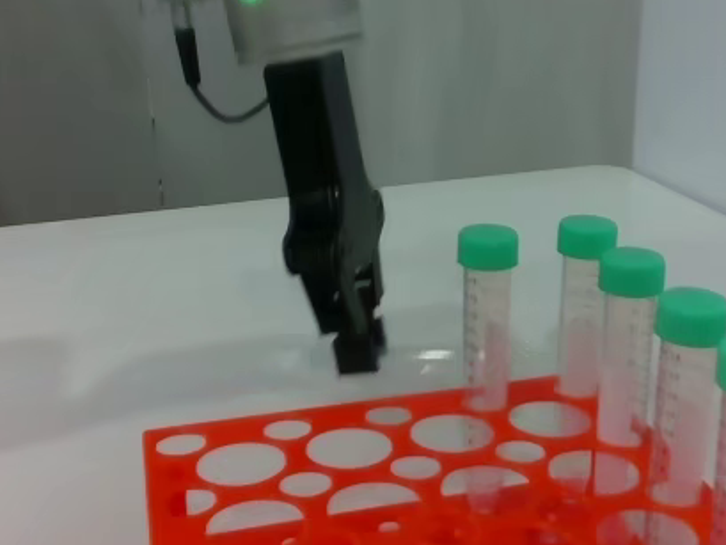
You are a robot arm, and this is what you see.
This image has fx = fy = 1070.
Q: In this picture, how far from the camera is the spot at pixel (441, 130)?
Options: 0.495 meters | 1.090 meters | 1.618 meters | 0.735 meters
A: 1.618 meters
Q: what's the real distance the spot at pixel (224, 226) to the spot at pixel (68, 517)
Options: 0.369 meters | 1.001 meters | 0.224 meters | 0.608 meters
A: 0.369 meters
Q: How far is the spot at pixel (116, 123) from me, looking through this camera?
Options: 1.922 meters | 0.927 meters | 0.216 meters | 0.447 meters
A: 1.922 meters
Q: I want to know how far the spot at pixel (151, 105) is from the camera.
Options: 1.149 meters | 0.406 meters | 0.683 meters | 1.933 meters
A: 1.933 meters
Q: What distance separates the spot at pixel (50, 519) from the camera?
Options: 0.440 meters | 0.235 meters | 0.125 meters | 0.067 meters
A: 0.440 meters
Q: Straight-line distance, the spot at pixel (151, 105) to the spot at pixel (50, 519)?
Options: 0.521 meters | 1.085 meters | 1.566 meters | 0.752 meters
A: 1.566 meters
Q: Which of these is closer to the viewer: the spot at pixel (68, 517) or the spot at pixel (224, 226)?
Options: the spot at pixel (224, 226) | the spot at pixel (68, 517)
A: the spot at pixel (68, 517)
